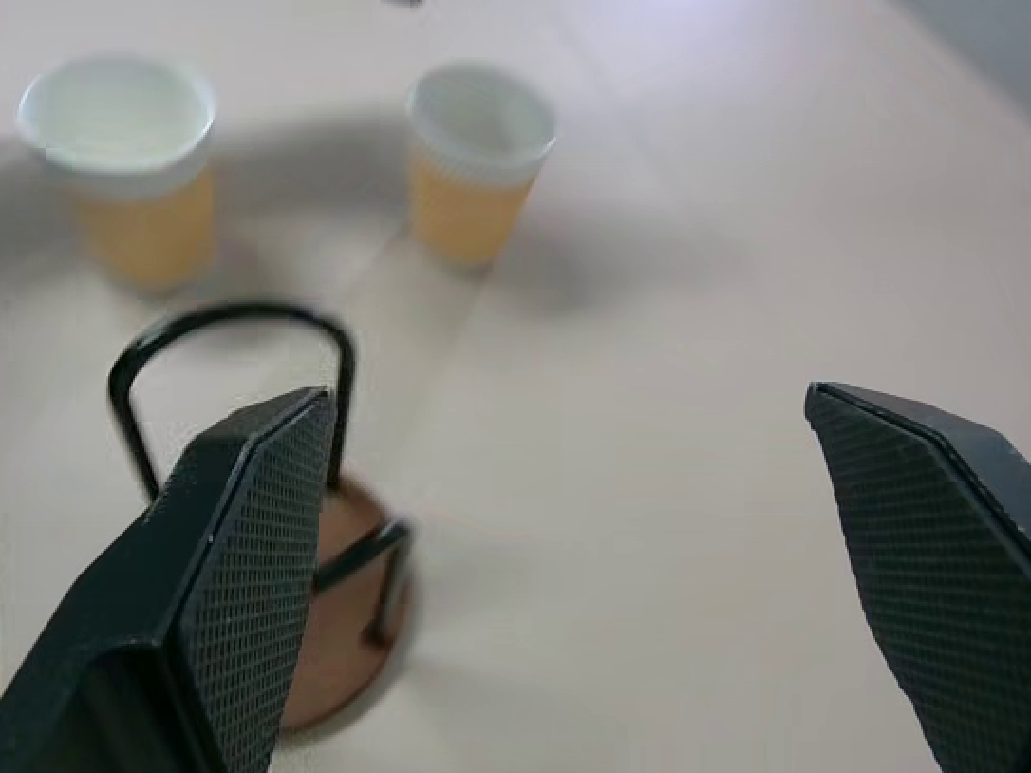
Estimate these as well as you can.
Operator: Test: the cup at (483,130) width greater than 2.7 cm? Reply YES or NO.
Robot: YES
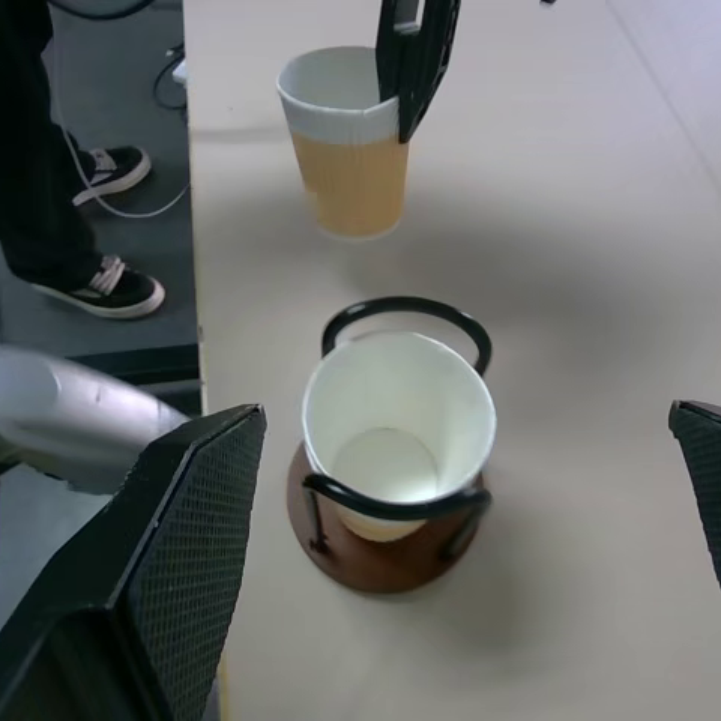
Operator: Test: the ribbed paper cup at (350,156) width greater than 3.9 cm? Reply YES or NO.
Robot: YES
